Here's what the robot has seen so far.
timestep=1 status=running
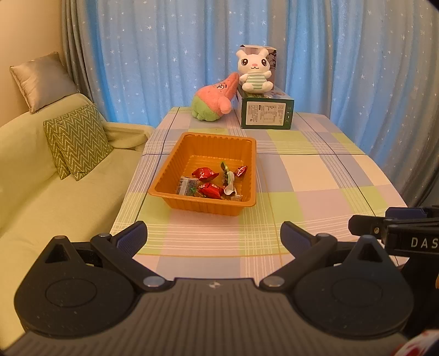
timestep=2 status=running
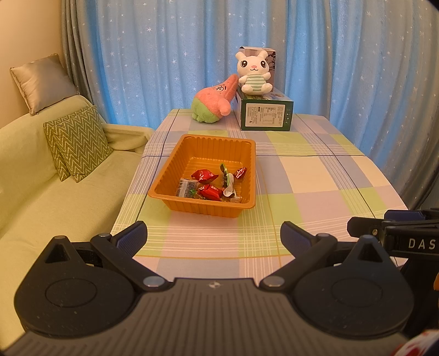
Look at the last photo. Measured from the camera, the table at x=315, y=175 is 0.548 m away.
